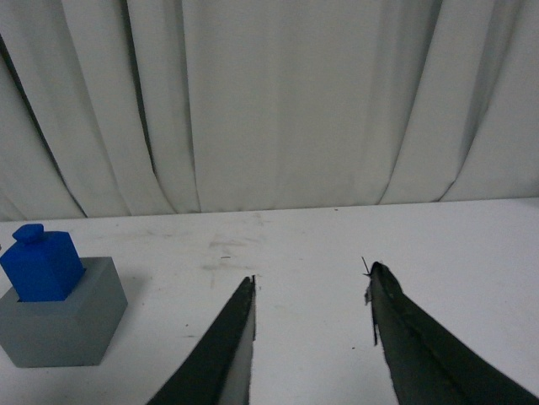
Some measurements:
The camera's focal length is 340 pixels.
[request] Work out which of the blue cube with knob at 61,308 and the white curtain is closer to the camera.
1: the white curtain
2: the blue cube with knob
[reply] 2
